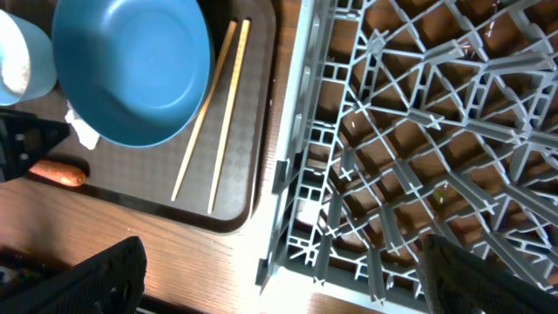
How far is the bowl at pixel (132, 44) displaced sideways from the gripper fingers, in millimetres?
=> left: 180 millimetres
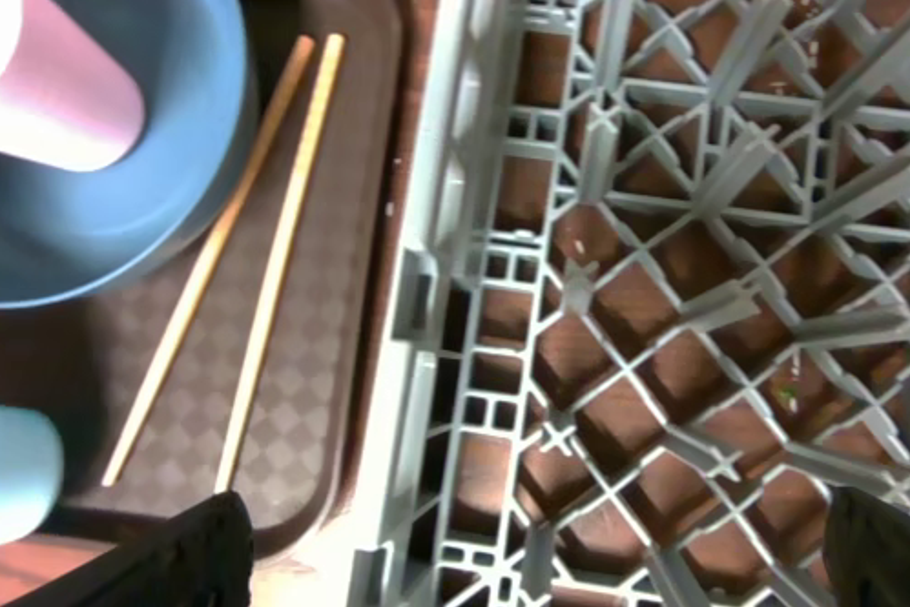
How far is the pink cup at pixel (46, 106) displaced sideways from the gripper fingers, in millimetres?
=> left: 195 millimetres
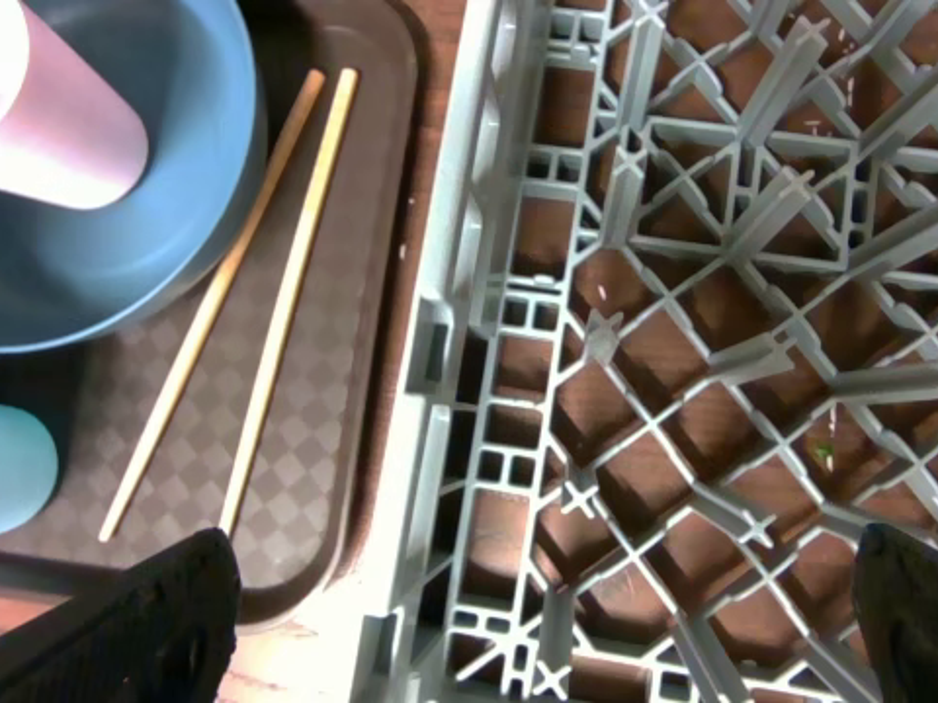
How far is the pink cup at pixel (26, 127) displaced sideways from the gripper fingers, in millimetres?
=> left: 187 millimetres
